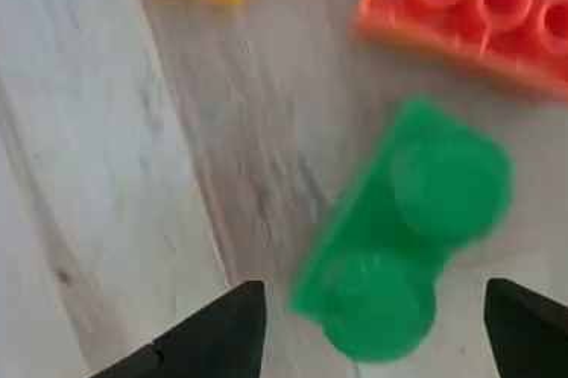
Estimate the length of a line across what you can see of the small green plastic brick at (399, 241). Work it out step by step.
Real size ≈ 5.9 cm
Edge pixels: (333, 343), (472, 129)
Size in pixels = sqrt((472 - 333)^2 + (343 - 129)^2) = 255 px
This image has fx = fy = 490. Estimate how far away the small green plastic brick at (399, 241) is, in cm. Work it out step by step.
Depth = focal length * real size / size in pixels = 490 * 5.9 / 255 = 11.3 cm
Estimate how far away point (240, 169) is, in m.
0.140
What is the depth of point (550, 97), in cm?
13.7
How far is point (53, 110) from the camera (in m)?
0.133
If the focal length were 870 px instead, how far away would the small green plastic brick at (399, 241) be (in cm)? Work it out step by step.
Depth = focal length * real size / size in pixels = 870 * 5.9 / 255 = 20.1 cm
